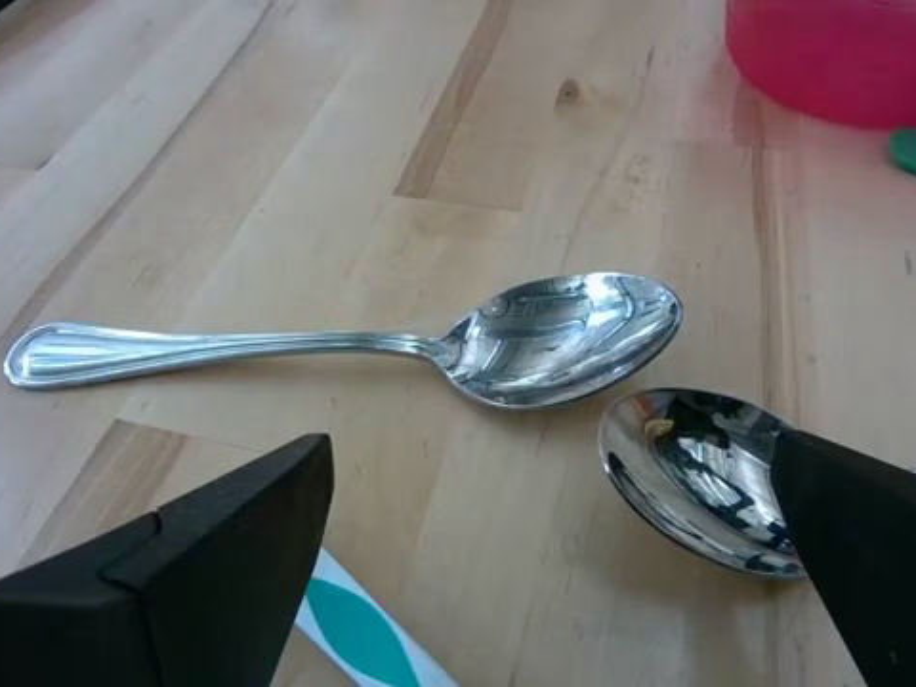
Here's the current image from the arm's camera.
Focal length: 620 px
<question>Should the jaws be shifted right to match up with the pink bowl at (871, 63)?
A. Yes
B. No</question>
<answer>A</answer>
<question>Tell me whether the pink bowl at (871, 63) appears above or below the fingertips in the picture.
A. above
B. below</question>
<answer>A</answer>
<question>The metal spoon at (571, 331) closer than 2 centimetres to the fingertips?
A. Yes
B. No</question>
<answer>B</answer>
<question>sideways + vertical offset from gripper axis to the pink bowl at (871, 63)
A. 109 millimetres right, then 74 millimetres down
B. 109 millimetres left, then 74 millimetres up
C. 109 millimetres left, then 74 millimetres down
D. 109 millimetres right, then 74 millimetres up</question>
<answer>D</answer>
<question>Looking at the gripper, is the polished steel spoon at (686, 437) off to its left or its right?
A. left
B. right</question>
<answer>B</answer>
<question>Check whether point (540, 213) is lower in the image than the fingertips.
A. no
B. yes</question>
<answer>A</answer>
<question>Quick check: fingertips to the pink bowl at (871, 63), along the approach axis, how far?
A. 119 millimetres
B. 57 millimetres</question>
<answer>A</answer>
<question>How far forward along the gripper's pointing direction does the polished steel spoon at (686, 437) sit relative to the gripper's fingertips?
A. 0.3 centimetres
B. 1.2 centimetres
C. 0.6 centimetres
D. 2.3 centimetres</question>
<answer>D</answer>
